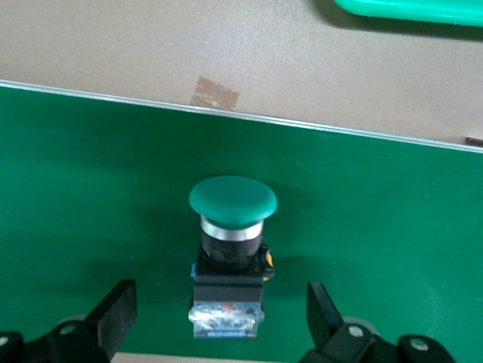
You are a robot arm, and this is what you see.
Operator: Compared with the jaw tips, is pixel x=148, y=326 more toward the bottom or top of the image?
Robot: bottom
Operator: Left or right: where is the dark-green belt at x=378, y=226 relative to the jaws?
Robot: right
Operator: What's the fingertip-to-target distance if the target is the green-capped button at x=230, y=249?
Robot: 4.3 cm
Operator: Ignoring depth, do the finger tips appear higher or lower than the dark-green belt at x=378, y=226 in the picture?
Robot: lower
